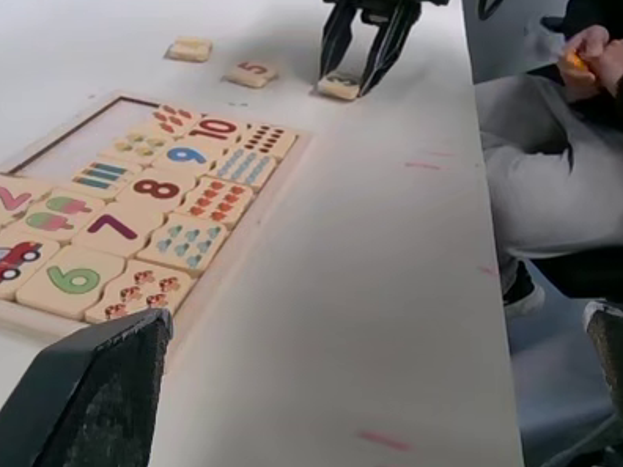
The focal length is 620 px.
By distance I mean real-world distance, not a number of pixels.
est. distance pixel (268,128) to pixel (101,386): 302 mm.
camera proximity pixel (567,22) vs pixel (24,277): Pixel (24,277).
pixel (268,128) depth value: 365 mm.
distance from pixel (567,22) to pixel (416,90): 797 mm.
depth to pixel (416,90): 460 mm.
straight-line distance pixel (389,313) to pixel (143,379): 166 mm.
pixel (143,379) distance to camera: 89 mm.
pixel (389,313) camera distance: 245 mm.
